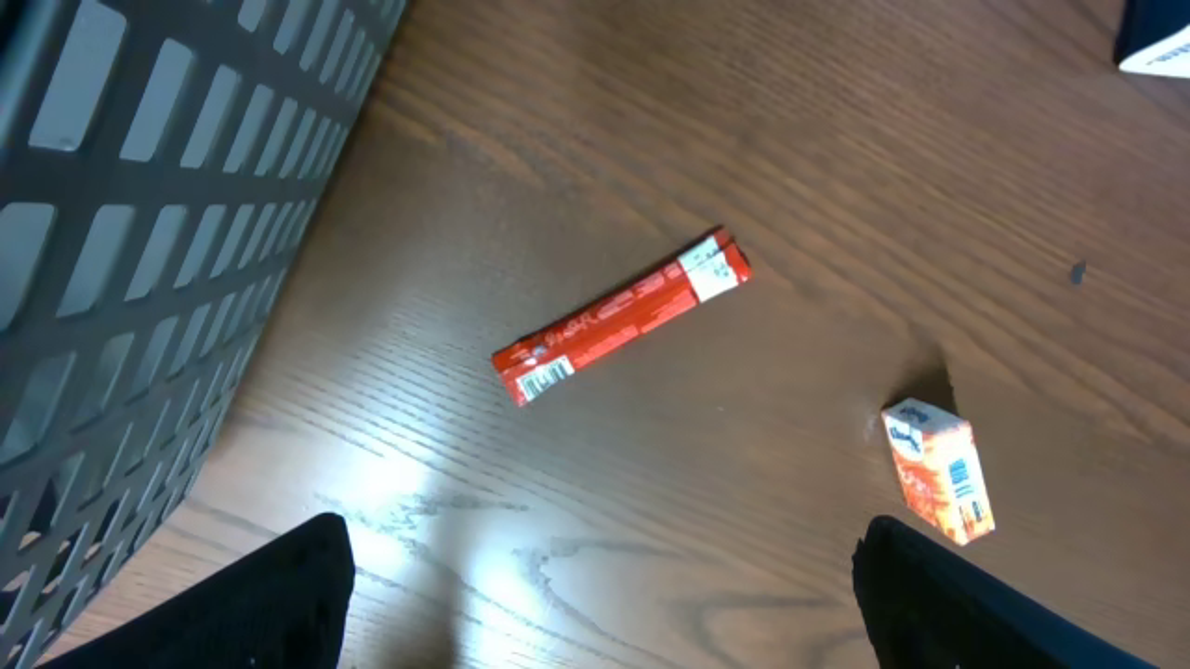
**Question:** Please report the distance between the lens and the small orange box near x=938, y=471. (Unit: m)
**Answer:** Around 0.345 metres.

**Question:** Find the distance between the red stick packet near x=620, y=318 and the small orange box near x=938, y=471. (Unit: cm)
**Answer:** Around 20.3 centimetres, point to point.

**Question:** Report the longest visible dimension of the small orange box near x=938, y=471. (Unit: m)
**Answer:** Roughly 0.088 metres at its longest.

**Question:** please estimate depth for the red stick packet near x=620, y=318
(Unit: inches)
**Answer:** About 13.8 inches from the camera.

